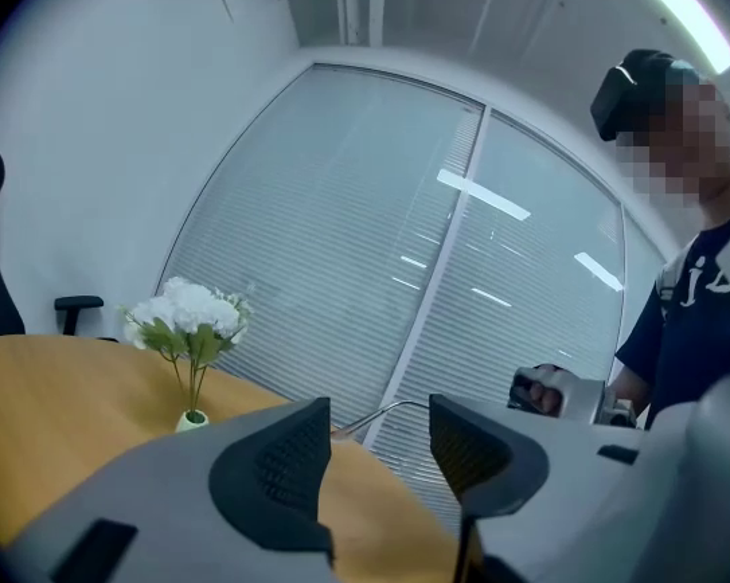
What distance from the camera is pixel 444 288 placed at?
2.208 ft

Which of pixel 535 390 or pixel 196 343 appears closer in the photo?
pixel 535 390

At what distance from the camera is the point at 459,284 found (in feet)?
2.213

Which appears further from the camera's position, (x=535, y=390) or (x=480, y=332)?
(x=480, y=332)

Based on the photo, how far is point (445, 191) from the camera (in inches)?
28.75

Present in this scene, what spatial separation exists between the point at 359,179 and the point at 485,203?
20.58 inches

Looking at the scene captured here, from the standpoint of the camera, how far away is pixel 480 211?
2.338 feet

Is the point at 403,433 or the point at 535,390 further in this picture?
the point at 403,433

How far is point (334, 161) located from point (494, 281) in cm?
79.8

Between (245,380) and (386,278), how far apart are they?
585 millimetres

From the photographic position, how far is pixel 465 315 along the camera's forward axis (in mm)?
659

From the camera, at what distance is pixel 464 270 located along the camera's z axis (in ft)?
2.234

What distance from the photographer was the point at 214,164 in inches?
30.76

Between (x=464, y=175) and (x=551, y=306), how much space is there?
0.676 metres

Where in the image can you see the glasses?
[389,409]

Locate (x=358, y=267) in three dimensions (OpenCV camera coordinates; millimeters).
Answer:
(-24, -82, 699)

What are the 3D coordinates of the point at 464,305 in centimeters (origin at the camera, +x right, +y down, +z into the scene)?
(35.1, 4.8, 66.3)

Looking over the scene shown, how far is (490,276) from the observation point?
677 millimetres
